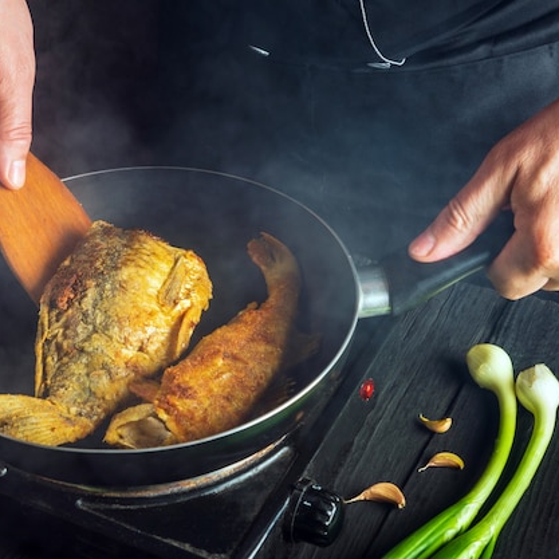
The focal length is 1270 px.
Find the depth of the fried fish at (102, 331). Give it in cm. Around 69.0 cm.
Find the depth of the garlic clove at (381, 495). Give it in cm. Around 68.5 cm.
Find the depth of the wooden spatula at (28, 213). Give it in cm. Around 73.0 cm.
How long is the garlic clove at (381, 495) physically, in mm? Maybe 32 mm.
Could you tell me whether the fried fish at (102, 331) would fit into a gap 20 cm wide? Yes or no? yes
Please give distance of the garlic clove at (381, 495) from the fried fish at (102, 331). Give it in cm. About 17.5 cm, straight-line.
